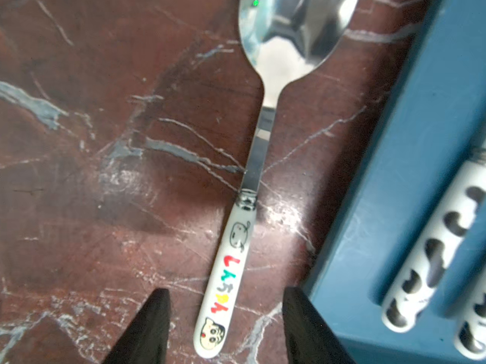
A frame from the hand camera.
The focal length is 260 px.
To aim the arm at the blue tray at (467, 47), jog it 87 mm to the right and 78 mm up.
Along the tool axis, the blue tray sits beyond the tool tip by 36 mm.
